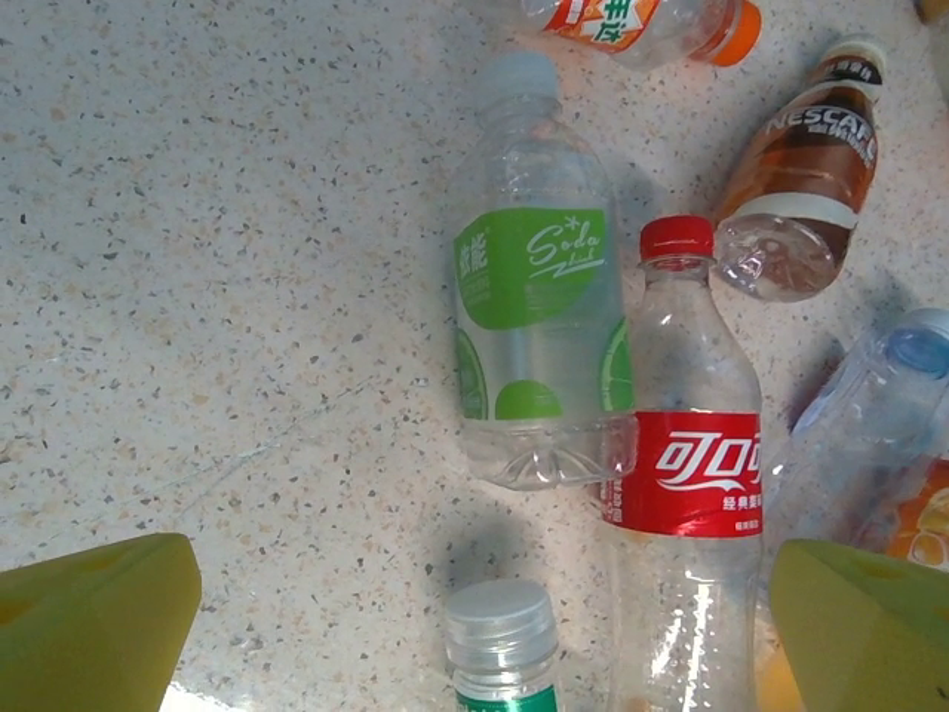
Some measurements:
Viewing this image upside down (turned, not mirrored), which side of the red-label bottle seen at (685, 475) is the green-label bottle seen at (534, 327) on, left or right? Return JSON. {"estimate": "right"}
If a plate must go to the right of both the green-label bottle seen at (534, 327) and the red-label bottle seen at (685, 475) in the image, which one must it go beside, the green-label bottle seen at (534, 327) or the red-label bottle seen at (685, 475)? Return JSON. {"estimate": "the red-label bottle"}
